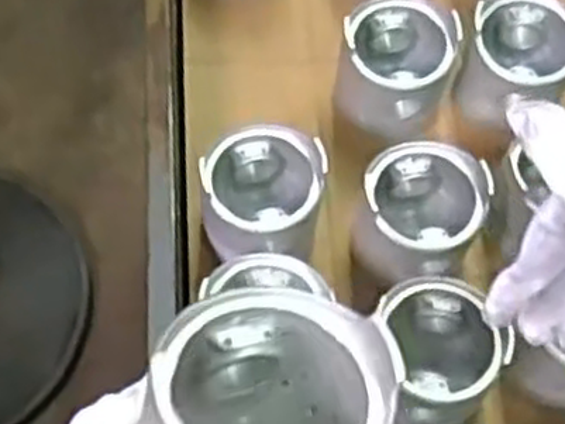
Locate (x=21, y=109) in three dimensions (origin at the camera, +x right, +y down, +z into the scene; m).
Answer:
(-0.399, -0.157, 1.499)

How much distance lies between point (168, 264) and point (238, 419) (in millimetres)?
287

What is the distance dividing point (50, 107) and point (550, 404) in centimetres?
100.9

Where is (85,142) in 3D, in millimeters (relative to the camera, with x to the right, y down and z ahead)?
(-290, -102, 1446)

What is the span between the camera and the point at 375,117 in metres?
0.770

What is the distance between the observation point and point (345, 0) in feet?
2.762

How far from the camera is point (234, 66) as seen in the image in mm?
813

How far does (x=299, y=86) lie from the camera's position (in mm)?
807

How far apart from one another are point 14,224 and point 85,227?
0.096 meters

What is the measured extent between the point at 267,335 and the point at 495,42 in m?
0.478

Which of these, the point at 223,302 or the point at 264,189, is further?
the point at 264,189

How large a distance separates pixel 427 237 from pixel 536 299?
291mm

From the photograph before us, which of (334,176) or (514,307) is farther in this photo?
(334,176)

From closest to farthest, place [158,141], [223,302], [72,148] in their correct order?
[223,302], [158,141], [72,148]

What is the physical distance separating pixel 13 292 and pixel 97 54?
408mm

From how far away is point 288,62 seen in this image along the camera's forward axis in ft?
2.683

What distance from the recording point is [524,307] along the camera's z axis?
374mm

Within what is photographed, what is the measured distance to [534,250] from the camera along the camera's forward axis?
0.370 metres

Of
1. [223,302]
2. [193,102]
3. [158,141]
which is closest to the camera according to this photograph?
[223,302]

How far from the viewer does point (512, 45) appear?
0.779 metres

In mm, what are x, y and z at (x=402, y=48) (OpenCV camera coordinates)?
(94, -128, 768)

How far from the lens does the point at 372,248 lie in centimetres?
71.4

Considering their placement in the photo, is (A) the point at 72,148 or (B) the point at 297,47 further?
(A) the point at 72,148
